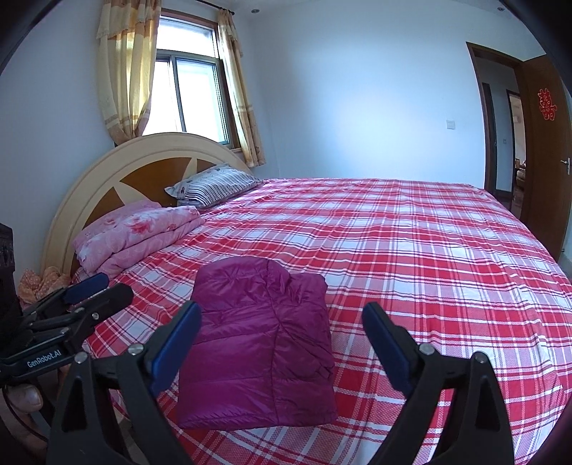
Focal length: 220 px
1. Is the checked bed at [447, 286] more in the foreground than the purple jacket at [261, 343]?
no
2. Is the surface at [367, 92] more in the foreground than the surface at [128, 130]?
no
3. Is the surface at [158, 138] more in the foreground than the surface at [259, 360]?
no
4. Is the surface at [282, 343] more in the foreground than the surface at [145, 151]?
yes
5. the depth at the surface at [311, 75]? I need it in centimetres.
181.0 centimetres
6. Using depth, how far is the surface at [282, 343] from the purple jacket at [261, 343]? I need it in centimetres.
2.7 centimetres
